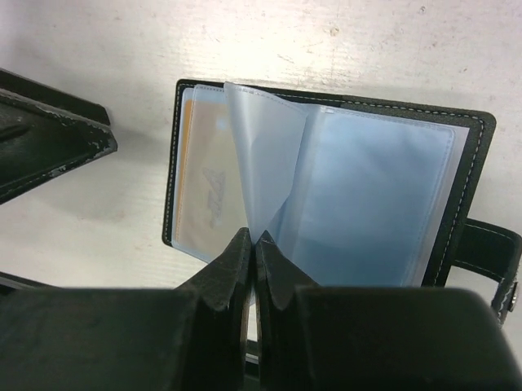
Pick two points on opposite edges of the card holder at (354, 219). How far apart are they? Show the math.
Real span ≈ 15.3 cm
Opposite edges: (170, 172), (469, 204)
Apparent span = √((469 - 170)² + (204 - 172)²) = 301 px
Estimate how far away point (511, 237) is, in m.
0.147
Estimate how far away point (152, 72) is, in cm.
19.4
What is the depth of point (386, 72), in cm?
16.6
